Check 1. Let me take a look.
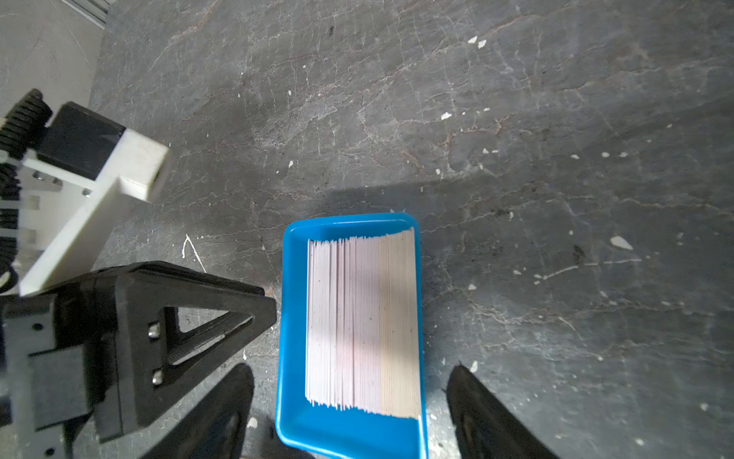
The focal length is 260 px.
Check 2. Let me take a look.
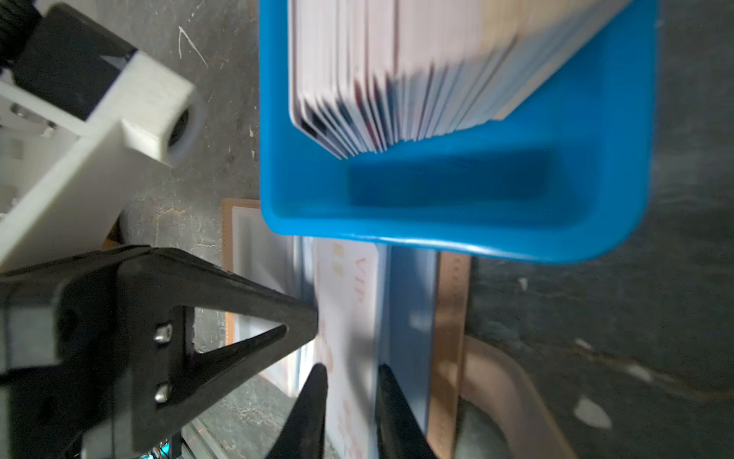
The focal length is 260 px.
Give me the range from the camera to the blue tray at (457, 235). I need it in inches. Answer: Close to 2.2 in.
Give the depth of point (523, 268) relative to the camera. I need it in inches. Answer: Approximately 3.2 in.
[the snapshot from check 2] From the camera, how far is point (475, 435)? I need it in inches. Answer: 3.7 in or so.
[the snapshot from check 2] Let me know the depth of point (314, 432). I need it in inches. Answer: Close to 2.7 in.
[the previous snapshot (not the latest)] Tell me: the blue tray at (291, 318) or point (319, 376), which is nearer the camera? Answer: Looks like point (319, 376).
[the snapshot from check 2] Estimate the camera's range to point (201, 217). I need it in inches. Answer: Roughly 8.6 in.
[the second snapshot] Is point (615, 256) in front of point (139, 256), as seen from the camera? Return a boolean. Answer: true
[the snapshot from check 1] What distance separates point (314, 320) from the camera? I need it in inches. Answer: About 5.9 in.
